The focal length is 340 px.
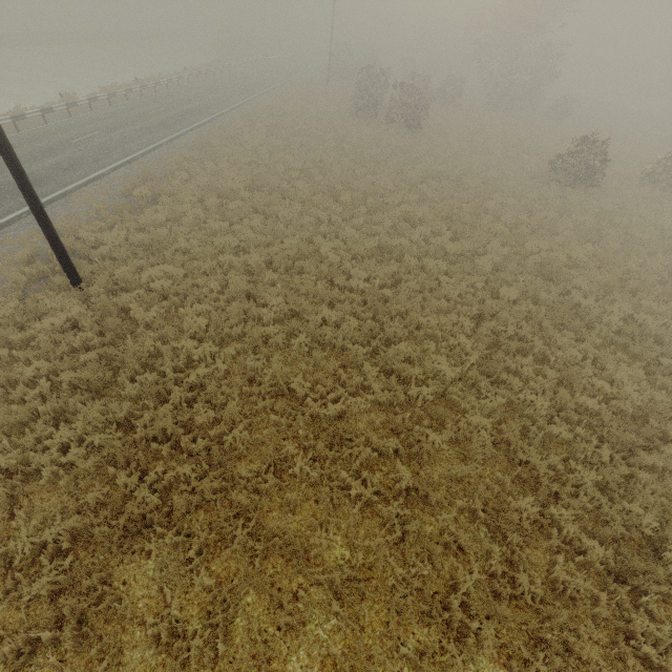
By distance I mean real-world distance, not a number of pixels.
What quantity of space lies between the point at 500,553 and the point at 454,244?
10.3 m

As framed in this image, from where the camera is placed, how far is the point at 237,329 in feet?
29.7

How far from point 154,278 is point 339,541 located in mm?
8744

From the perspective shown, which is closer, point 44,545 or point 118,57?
point 44,545

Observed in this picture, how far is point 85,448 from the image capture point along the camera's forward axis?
6656 millimetres

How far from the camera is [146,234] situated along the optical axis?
11.9 metres

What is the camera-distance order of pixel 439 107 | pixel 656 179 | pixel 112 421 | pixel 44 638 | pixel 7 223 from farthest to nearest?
1. pixel 439 107
2. pixel 656 179
3. pixel 7 223
4. pixel 112 421
5. pixel 44 638

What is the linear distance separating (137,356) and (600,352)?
1238cm

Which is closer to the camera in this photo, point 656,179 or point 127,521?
point 127,521

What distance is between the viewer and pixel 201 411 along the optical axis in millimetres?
7395

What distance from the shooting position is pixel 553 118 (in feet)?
111

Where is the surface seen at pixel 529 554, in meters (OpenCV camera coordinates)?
(3.42, 3.87, 5.94)

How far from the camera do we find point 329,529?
5.87 metres

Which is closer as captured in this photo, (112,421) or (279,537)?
(279,537)

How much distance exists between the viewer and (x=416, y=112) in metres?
25.0

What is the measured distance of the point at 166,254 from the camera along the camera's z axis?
1095cm

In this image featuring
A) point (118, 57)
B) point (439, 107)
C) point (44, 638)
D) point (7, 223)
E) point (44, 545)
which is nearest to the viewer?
point (44, 638)

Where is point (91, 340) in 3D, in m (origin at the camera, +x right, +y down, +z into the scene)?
(-6.19, 0.12, 8.52)

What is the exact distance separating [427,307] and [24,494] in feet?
33.9
